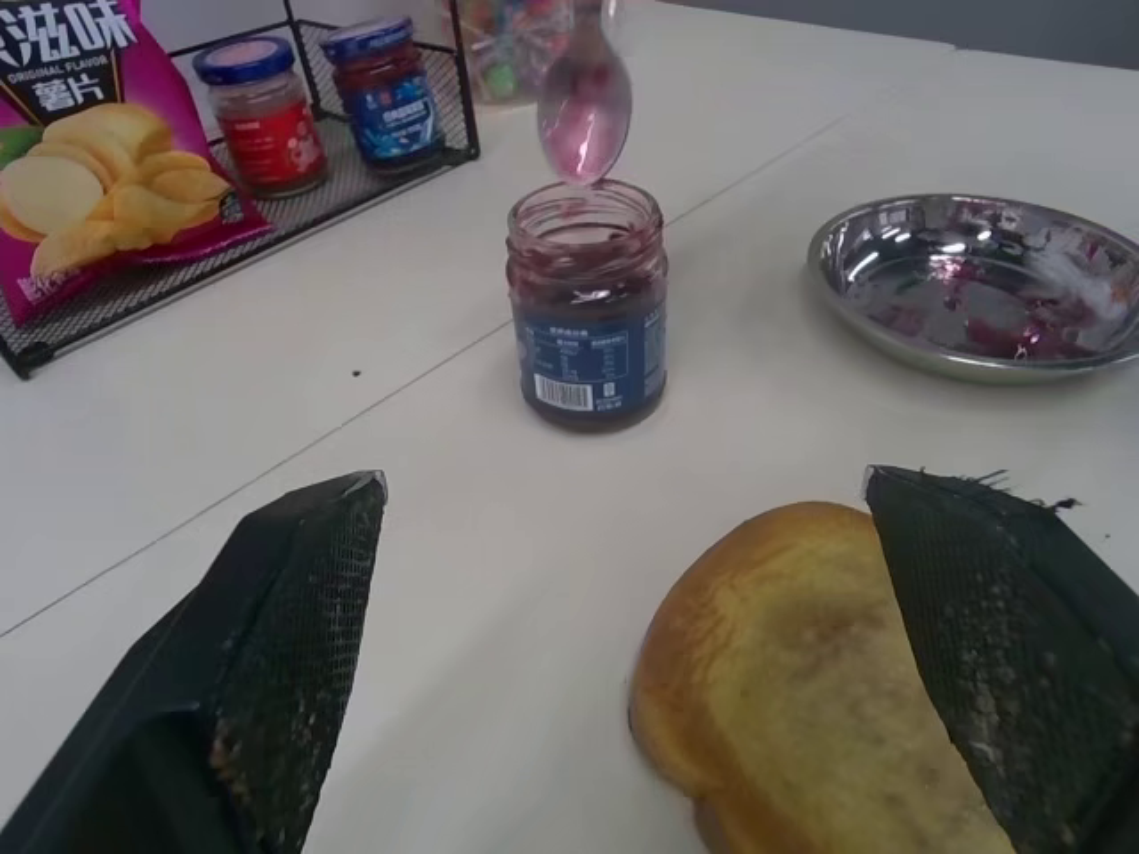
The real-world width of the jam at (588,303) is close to 54 mm.
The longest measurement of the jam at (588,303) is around 86 mm.
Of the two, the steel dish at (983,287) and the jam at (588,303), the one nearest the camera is the jam.
